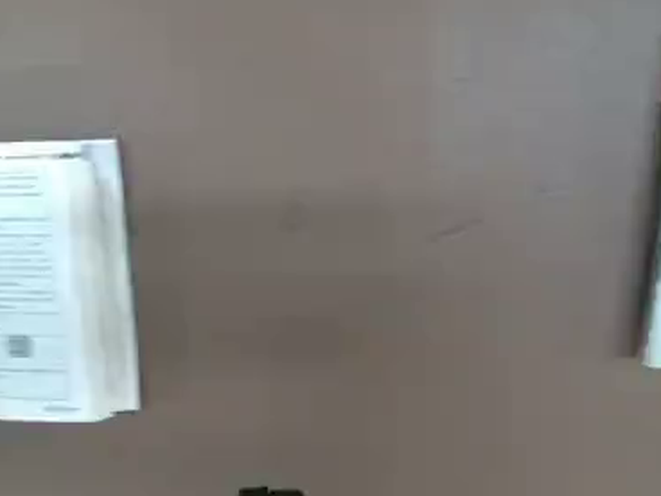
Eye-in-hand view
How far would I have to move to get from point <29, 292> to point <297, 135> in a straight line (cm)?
26.0 centimetres
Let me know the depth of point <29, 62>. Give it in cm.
58.1 centimetres
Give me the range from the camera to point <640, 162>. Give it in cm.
50.9 centimetres
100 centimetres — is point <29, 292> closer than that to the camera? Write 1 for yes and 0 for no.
1
